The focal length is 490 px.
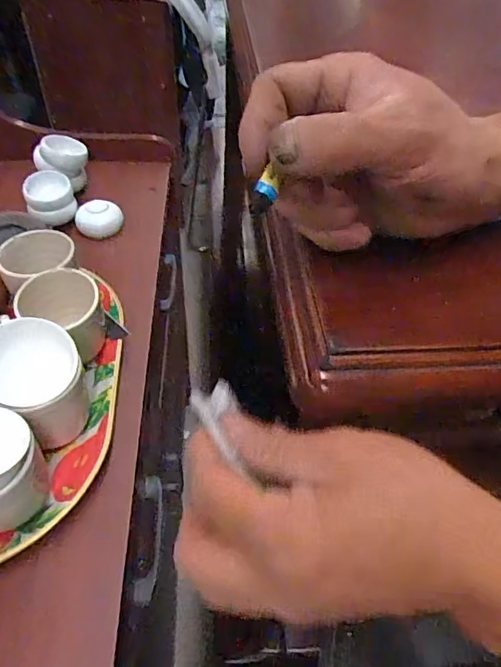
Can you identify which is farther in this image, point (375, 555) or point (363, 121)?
point (363, 121)

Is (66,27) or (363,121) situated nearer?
(363,121)

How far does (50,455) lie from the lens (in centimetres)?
44.5

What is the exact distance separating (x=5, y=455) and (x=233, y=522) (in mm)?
260

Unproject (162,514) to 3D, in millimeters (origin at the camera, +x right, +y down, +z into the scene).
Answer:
(-92, 189, 512)

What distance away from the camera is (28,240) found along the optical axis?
53.2 cm

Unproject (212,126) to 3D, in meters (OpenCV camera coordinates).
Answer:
(-0.118, -0.637, 1.509)

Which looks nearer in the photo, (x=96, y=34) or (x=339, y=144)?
(x=339, y=144)

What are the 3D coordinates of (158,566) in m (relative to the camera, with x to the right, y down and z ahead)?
(-0.090, 0.228, 0.482)

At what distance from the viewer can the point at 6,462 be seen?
0.38 m

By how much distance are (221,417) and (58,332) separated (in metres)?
0.24

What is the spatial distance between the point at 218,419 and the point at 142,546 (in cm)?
31.8

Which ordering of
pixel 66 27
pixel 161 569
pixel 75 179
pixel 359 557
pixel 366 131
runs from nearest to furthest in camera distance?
pixel 359 557
pixel 366 131
pixel 161 569
pixel 75 179
pixel 66 27

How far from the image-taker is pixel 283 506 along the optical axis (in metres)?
0.20

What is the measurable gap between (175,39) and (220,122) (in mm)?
264

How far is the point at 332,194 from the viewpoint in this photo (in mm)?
232

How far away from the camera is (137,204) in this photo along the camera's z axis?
0.77 metres

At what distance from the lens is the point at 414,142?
0.21 metres

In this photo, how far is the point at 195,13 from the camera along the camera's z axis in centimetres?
124.7

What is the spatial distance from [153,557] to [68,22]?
137.1cm

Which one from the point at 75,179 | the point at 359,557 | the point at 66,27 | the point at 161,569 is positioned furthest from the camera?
the point at 66,27

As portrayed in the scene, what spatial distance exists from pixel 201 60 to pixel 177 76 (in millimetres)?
113

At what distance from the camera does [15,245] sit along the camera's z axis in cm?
52.9
